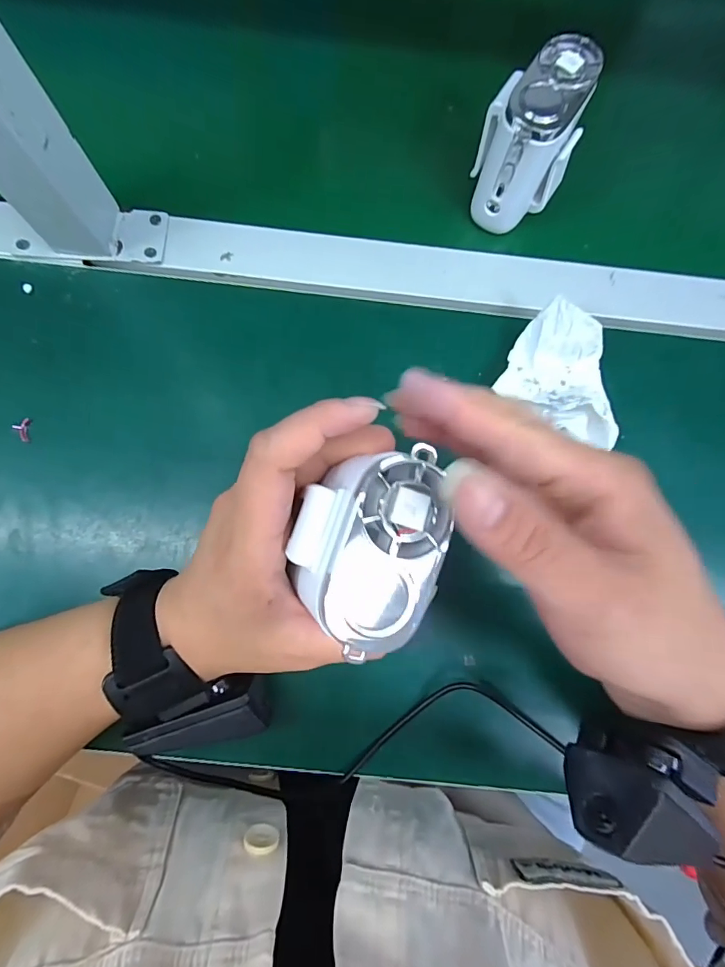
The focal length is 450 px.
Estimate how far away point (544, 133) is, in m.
0.26
